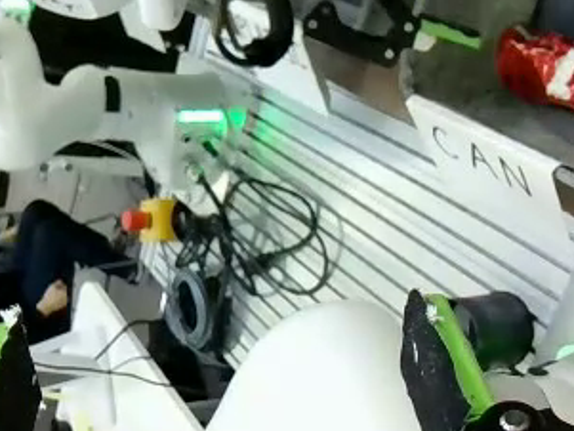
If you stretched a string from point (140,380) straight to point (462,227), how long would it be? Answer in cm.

60.0 cm

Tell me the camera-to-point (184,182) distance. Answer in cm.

112.9 cm

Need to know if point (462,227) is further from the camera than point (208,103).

No

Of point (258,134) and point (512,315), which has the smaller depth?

Point (512,315)

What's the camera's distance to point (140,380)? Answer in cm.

109.0 cm

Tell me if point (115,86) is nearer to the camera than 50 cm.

No

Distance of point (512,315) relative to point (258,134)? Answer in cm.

51.0 cm

